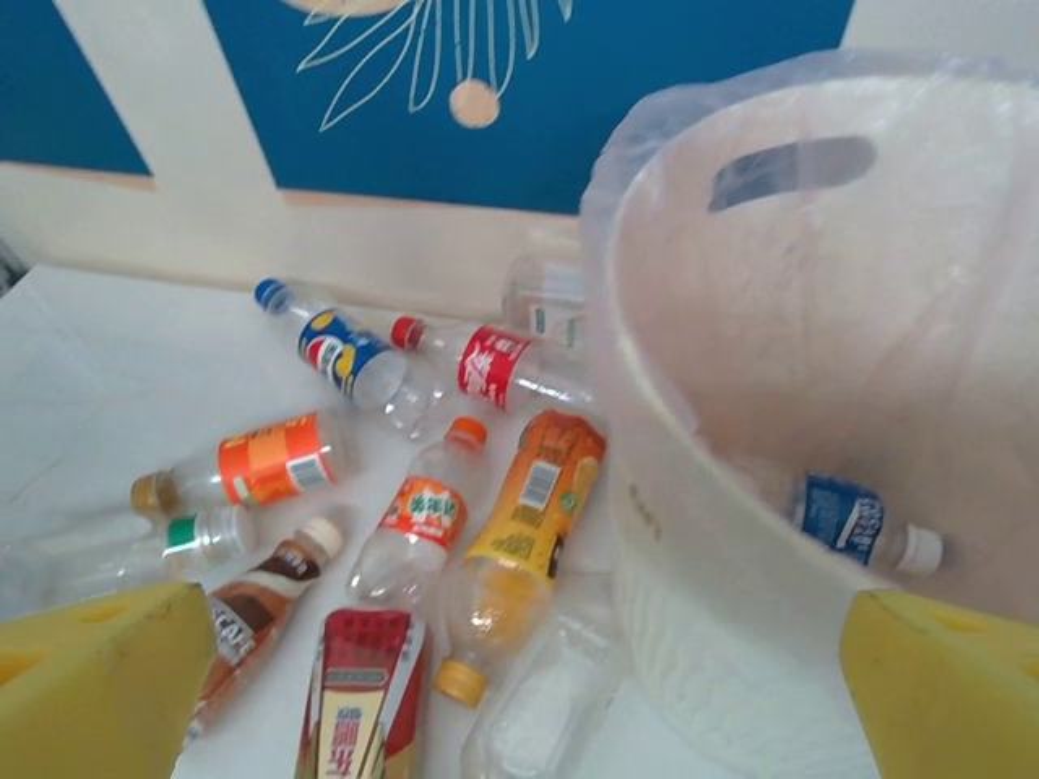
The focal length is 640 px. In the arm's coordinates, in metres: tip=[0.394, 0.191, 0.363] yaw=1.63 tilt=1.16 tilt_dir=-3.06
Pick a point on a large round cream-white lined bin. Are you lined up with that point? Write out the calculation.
Large round cream-white lined bin: pixel (731, 649)
Where the gripper would land, going straight down: below the picture
Gap right in the picture ≈ 0.067 m
Gap up in the picture ≈ 0.039 m
Picture right, in the arm's axes = (cos(yaw), sin(yaw)) = (cos(1.63), sin(1.63)) = (-0.059, 0.998)
Picture up, in the arm's axes = (-sin(yaw), cos(yaw)) = (-0.998, -0.059)
Move = gap right × picture right + gap up × picture up = 0.067 × (-0.059, 0.998) + 0.039 × (-0.998, -0.059) = (-0.043, 0.065) m
New position = tip + move = (0.394, 0.191) + (-0.043, 0.065) = (0.351, 0.256) m
Distance to move = √((-0.043)² + 0.065²) = 0.078 m
Lined up (within 0.02 m)? 0.078 ≥ 0.02, so no
